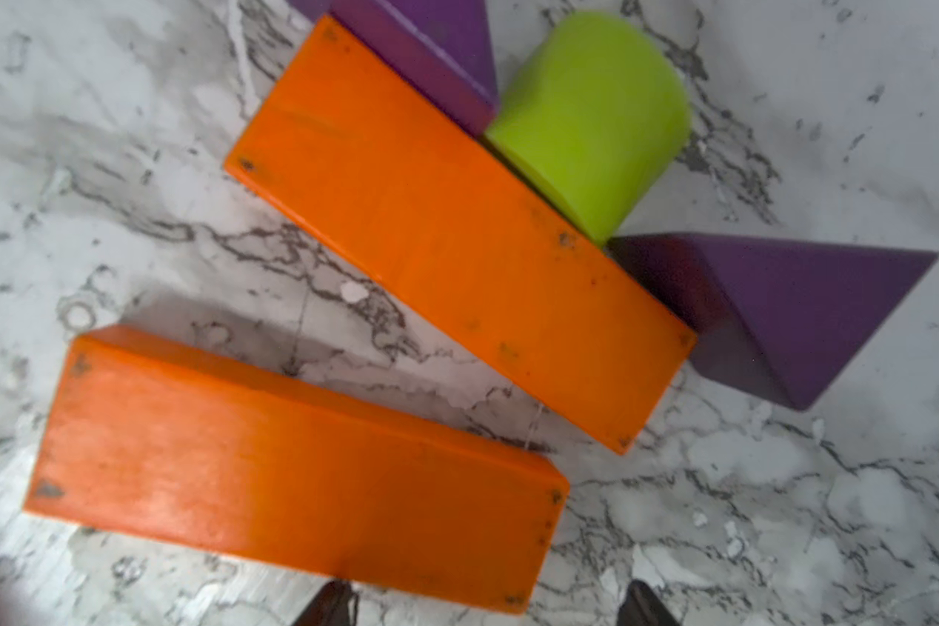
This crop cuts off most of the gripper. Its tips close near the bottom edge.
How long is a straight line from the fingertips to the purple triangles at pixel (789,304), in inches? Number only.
3.0
